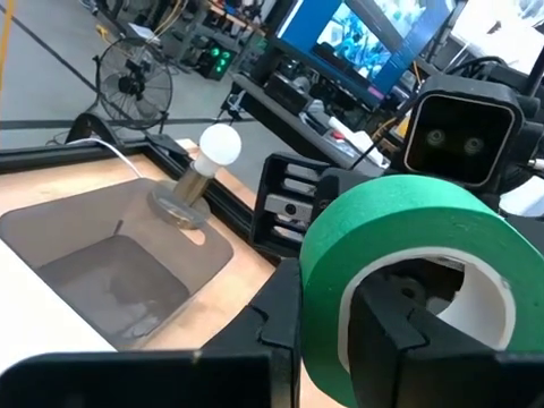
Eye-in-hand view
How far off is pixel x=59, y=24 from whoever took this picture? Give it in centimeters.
331.0 cm

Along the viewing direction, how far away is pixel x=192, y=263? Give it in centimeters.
42.3 cm

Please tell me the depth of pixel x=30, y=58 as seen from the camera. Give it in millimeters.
2546 mm

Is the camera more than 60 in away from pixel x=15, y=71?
Yep

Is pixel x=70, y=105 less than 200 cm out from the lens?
Nope

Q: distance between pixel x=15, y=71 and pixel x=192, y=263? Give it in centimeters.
255.7 cm

